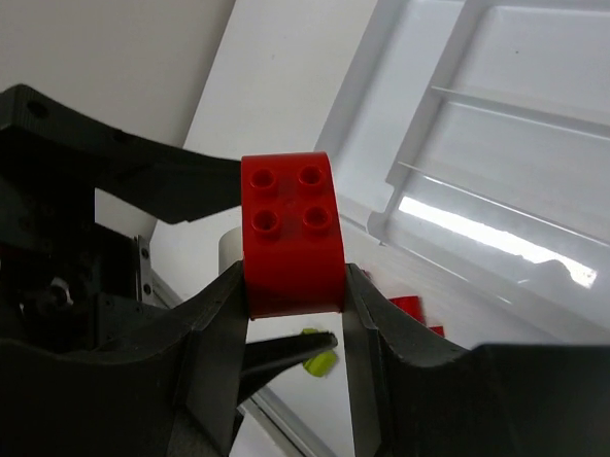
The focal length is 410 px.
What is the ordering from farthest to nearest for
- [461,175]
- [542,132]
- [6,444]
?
1. [461,175]
2. [542,132]
3. [6,444]

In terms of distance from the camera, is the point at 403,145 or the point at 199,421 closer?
the point at 199,421

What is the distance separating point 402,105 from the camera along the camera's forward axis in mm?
446

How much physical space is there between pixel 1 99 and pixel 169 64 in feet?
1.969

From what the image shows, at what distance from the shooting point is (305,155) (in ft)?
0.481

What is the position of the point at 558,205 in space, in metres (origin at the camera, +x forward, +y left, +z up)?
(0.333, -0.214, 0.020)

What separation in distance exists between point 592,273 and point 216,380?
0.330 metres

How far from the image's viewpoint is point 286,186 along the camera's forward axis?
13.8cm

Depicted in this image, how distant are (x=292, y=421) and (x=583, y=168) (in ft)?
1.342

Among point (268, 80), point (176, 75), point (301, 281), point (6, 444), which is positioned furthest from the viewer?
point (176, 75)

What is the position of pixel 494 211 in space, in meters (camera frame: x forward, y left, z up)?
(0.367, -0.174, 0.016)

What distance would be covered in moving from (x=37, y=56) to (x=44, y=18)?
0.052m

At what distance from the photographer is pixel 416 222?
1.362ft

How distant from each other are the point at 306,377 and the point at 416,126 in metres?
0.312

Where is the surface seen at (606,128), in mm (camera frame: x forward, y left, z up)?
(317, -244, 81)

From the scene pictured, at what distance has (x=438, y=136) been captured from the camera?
0.412 m

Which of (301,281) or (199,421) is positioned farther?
(301,281)

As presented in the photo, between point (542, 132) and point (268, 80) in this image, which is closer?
point (542, 132)

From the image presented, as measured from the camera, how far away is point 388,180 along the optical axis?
0.409 metres

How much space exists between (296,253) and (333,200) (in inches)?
0.89

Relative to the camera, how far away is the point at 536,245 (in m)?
0.341

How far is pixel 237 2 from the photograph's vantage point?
68.5 centimetres

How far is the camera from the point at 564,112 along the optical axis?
0.338 metres
